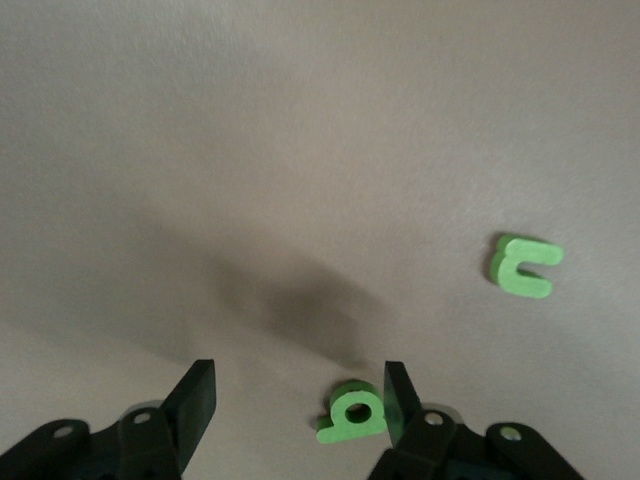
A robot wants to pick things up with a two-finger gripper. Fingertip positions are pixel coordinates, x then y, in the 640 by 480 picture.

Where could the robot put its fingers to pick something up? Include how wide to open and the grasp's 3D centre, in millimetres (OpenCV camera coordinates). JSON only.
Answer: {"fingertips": [[468, 253], [571, 274]], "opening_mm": 46, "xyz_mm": [82, 8, 161]}

